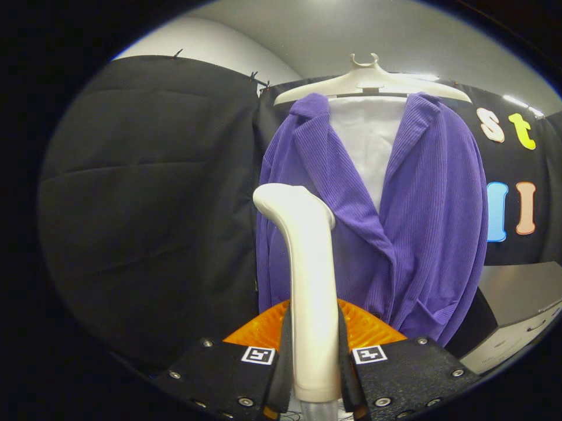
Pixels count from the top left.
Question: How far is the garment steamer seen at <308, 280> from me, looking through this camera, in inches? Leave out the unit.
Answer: 4.4

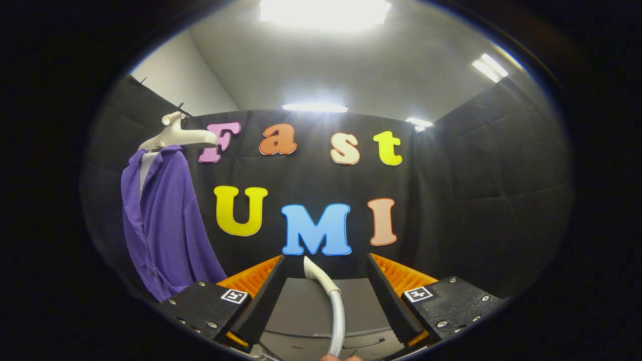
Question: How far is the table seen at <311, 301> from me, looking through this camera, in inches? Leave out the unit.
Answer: 13.1

